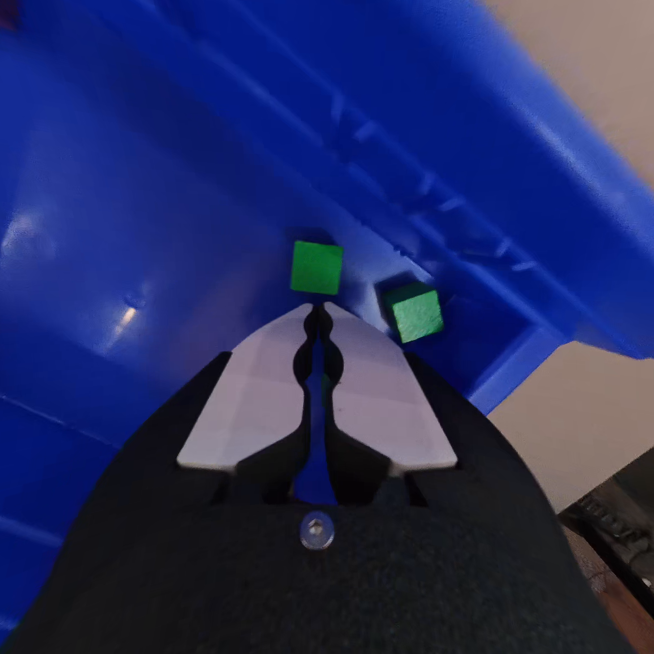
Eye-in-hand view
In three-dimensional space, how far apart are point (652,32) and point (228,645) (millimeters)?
The distance is about 226 millimeters.
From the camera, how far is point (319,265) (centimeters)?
Its depth is about 12.1 centimeters.
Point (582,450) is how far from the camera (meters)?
I'd estimate 0.193 meters.
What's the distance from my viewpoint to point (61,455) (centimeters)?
Roughly 15.1 centimeters.
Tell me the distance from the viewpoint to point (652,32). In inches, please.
It's roughly 4.6 inches from the lens.
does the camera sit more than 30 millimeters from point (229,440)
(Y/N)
Y
